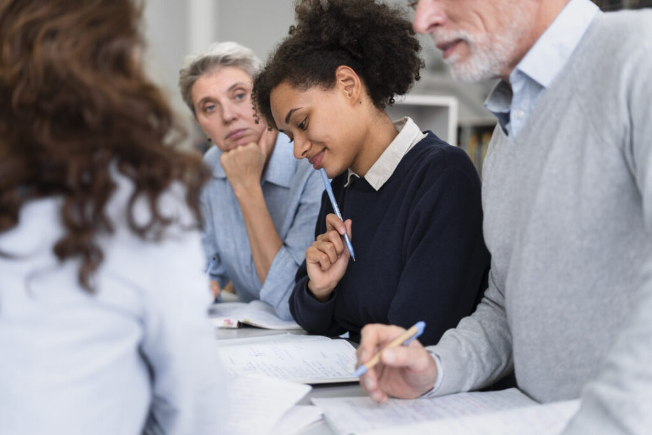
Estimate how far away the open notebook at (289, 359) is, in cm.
109.3
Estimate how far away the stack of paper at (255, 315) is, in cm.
146.2
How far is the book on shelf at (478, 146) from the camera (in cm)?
304.3
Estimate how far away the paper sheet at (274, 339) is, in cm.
126.9
